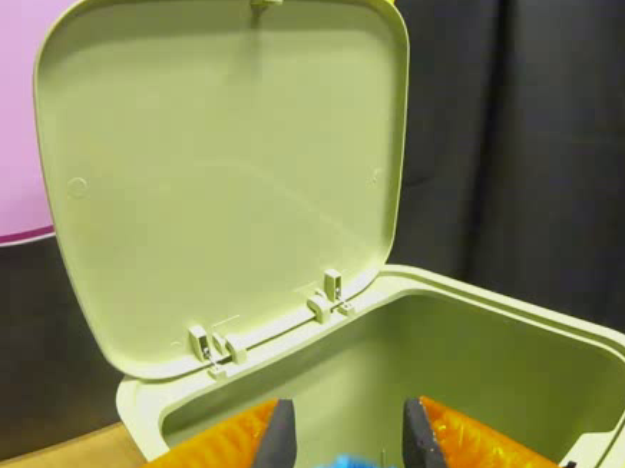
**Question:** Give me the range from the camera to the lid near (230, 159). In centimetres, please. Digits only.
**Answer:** 20.1

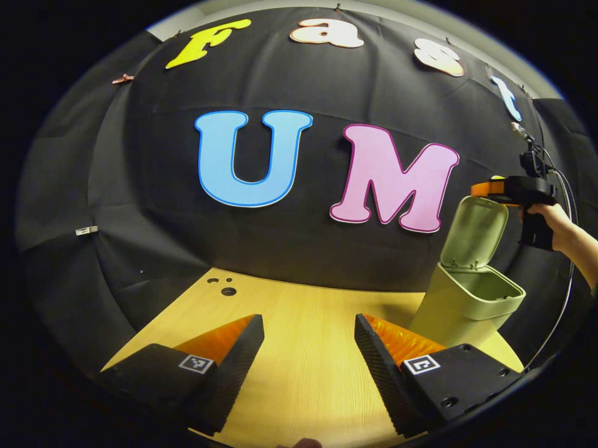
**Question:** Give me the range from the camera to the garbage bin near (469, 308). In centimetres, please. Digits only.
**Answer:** 21.4

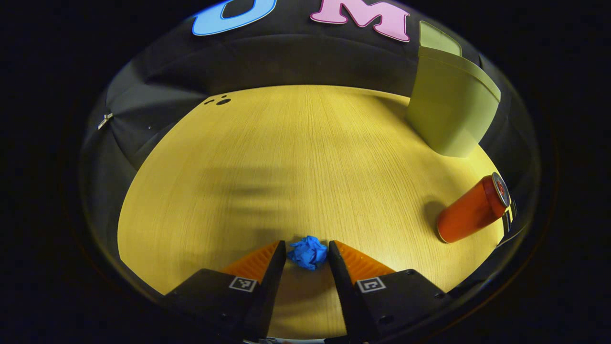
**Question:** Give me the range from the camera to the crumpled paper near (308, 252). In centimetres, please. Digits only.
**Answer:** 11.7

